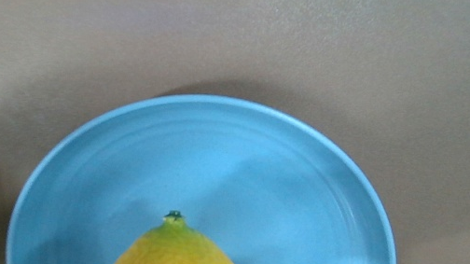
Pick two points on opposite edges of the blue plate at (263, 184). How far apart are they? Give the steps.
Actual span ≈ 18.0 cm
Edge pixels: (13, 212), (392, 239)
Apparent span = √((392 - 13)² + (239 - 212)²) = 380 px
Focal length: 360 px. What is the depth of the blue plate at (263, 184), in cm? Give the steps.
Distance = focal length × actual span / apparent span = 360 × 18.0 / 380 = 17.1 cm
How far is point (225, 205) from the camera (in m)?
0.19
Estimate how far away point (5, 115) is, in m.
0.19
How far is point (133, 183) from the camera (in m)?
0.19
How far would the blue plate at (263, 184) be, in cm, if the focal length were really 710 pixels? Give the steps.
Distance = focal length × actual span / apparent span = 710 × 18.0 / 380 = 33.6 cm
